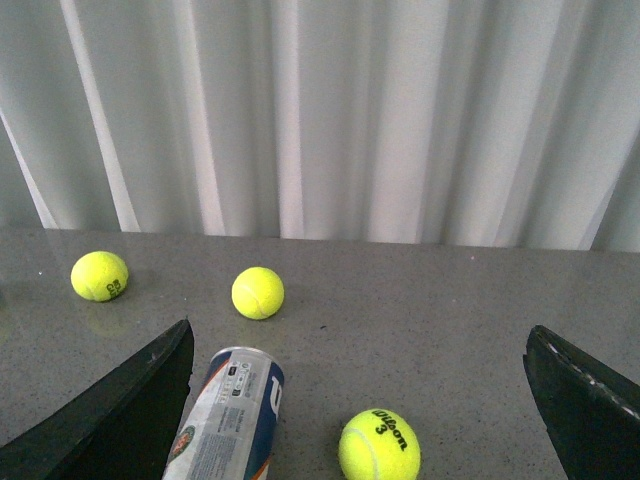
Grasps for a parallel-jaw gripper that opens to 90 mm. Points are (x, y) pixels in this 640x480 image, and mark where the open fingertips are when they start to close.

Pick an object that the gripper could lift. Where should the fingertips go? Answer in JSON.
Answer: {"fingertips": [[64, 283], [134, 269]]}

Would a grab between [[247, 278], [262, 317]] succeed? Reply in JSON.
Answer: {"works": true}

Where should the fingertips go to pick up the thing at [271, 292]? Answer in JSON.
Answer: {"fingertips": [[226, 293], [290, 290]]}

